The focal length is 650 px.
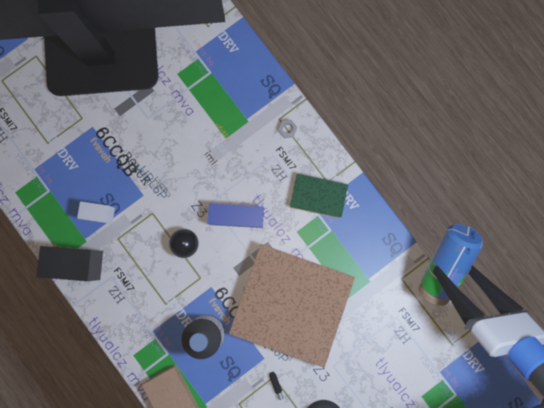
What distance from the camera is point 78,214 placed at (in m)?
1.210

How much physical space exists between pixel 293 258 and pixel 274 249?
3.9cm

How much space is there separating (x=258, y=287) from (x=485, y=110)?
1.210m

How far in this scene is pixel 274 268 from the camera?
47.25 inches

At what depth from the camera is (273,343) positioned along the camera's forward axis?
1.188 m

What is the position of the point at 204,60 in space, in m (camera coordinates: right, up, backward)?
(-0.134, 0.284, -1.285)

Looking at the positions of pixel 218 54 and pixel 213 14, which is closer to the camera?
pixel 213 14

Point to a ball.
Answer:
(183,243)

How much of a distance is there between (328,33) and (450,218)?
2.321 ft

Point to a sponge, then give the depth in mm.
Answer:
[319, 196], 1237 mm

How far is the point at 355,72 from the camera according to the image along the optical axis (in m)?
2.076

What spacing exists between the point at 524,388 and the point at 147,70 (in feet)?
3.126

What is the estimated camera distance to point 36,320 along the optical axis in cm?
200.6

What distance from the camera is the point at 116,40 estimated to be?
1.278 metres

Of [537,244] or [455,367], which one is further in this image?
[537,244]

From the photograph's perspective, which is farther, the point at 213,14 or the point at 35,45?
the point at 35,45

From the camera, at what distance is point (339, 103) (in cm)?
206.7

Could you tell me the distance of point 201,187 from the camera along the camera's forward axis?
4.146 ft

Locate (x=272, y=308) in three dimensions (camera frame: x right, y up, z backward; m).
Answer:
(0.001, -0.193, -1.194)

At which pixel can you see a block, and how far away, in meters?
(235,215), 1.214 meters
